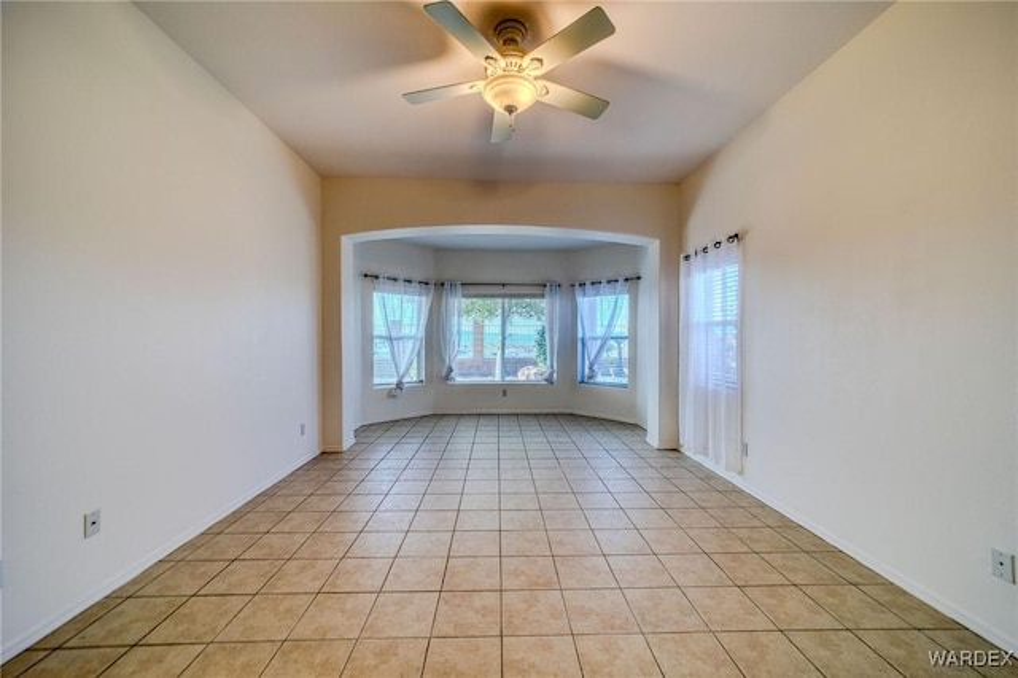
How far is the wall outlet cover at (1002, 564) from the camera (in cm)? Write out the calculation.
Edges: (992, 549), (1014, 584)
Real size ≈ 16.2 cm
Apparent size = √((1014 - 992)² + (584 - 549)²) = 41 px
Focal length ≈ 400 px
Depth = focal length · real size / apparent size = 400 · 16.2 / 41 = 158.0 cm
